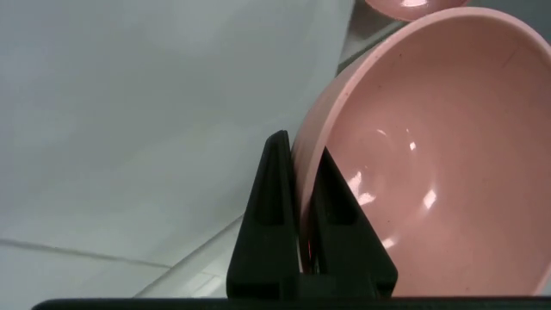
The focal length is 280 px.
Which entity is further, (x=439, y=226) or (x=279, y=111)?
(x=279, y=111)

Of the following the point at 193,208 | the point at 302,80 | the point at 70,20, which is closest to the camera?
the point at 70,20

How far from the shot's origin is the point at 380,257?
68 mm

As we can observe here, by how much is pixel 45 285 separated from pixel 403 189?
37.0 cm

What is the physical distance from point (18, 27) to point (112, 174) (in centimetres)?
13.0

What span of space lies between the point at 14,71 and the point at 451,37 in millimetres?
196

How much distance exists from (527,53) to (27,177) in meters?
0.280

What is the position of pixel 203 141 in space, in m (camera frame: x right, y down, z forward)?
(-0.070, -0.018, 0.278)

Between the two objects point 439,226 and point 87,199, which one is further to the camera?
point 87,199

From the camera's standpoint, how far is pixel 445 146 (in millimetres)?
162

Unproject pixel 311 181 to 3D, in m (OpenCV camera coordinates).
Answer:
(0.011, 0.006, 0.087)

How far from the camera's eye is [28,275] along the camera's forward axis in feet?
0.890

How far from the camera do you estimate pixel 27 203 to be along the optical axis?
0.199m

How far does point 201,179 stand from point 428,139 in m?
0.249

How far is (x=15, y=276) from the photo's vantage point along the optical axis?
259mm

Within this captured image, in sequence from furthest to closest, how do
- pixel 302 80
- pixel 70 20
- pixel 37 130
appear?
pixel 302 80 > pixel 37 130 > pixel 70 20

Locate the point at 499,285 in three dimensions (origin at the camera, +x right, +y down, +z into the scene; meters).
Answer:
(0.113, 0.063, 0.142)

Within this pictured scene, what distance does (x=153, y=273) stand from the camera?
488 millimetres

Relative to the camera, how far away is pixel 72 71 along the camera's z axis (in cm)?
14.8

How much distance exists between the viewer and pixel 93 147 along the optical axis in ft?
0.645

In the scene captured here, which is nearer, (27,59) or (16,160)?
(27,59)

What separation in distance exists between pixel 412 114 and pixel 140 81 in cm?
16.5

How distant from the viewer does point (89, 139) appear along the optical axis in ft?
0.621
